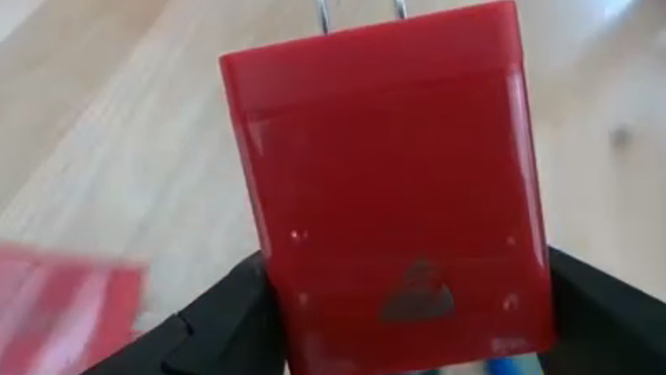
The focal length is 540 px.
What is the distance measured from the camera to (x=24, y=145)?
0.728 feet

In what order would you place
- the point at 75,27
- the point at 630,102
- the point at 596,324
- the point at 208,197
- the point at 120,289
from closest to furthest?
the point at 596,324 → the point at 120,289 → the point at 208,197 → the point at 75,27 → the point at 630,102

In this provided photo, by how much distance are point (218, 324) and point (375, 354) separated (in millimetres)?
27

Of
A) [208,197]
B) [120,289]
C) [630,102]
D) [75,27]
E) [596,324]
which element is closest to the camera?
[596,324]

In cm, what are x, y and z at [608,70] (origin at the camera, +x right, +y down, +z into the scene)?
(20.1, -8.5, 38.1)

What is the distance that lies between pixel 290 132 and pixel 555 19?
377 millimetres

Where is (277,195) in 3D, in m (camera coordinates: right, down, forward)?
(-0.009, 0.001, 0.084)

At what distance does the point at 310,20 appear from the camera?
12.25 inches

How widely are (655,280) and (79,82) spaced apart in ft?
1.020

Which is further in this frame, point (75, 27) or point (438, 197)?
point (75, 27)

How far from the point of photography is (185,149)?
0.244m

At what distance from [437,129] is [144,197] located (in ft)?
0.573

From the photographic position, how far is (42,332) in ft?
0.545

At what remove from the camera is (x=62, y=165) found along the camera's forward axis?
0.222 metres

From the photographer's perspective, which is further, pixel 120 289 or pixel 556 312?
pixel 120 289

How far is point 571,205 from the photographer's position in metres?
0.300

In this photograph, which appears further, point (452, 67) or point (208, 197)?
point (208, 197)

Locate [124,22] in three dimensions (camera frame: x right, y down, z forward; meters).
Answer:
(-0.104, -0.082, 0.269)

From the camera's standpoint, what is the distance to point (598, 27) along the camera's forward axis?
40.8 centimetres

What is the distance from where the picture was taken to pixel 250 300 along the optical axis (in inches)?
3.17

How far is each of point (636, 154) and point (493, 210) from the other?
1.029 feet

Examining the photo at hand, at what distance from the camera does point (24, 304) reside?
169 millimetres

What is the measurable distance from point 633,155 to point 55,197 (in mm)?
329
